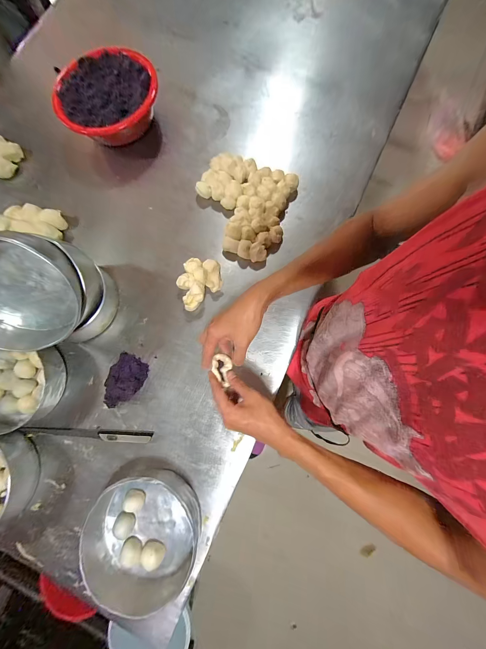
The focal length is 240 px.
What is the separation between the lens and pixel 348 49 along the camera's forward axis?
767 mm

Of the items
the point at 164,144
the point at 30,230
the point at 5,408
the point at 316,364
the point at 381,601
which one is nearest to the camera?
the point at 316,364

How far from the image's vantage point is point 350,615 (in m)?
1.306

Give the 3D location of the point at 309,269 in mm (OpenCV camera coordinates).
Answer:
(105, -85, 374)

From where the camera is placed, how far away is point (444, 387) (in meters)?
0.187

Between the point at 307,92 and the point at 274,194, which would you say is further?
the point at 307,92

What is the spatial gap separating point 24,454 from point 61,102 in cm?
84.4

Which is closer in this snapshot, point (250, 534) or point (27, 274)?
point (27, 274)

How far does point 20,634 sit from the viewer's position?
104.6 centimetres

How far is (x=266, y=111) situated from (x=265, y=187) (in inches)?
11.55

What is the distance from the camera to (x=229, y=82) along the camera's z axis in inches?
27.27

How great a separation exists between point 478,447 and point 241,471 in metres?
0.445

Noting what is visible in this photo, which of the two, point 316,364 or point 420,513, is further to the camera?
point 316,364

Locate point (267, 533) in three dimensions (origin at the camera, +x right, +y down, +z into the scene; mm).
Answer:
(153, 1316, 1505)

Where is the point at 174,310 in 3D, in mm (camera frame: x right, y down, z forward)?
(-170, -36, 590)

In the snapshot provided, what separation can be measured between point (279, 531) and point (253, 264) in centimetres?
173.8

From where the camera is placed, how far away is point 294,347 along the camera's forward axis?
0.555 metres

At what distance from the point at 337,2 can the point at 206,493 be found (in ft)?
4.691

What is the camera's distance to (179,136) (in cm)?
68.1

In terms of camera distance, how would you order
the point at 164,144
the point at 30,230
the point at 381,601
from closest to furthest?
1. the point at 30,230
2. the point at 164,144
3. the point at 381,601

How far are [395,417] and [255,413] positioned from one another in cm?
19.2

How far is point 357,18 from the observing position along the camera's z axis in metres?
0.745

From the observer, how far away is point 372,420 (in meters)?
0.282
